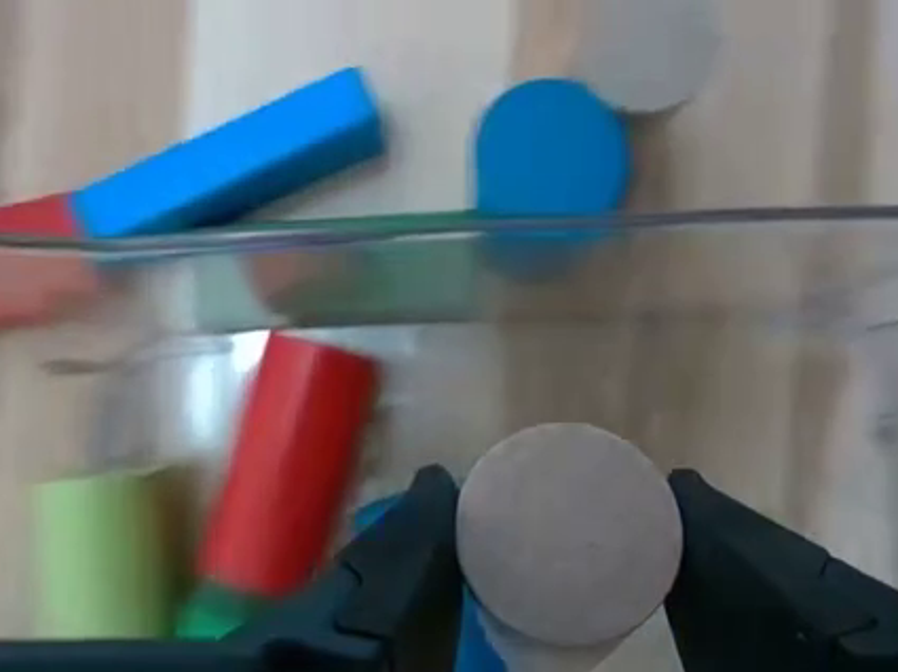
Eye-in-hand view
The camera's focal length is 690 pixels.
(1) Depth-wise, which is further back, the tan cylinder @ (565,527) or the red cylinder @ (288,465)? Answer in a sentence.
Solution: I'd go with the red cylinder.
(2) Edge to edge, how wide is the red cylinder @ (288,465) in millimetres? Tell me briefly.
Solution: Probably around 27 mm.
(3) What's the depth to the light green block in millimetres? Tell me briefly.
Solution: Maybe 152 mm.
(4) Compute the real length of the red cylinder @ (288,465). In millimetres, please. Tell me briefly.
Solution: About 58 mm, I think.
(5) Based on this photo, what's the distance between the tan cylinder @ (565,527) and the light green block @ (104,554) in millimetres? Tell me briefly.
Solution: Around 117 mm, point to point.
